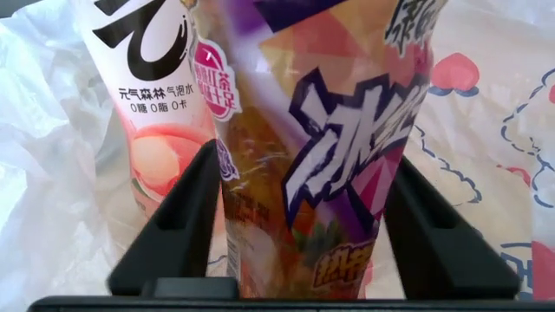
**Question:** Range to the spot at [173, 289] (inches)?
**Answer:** The depth is 2.4 in.

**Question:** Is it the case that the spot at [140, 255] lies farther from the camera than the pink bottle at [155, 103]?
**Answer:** no

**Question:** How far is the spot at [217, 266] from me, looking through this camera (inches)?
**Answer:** The spot at [217, 266] sits about 6.3 in away.

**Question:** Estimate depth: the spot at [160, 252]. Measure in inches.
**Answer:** Maybe 2.8 in.

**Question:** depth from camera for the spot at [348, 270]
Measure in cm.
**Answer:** The spot at [348, 270] sits about 8.5 cm away.

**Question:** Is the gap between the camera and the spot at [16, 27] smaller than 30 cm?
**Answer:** yes

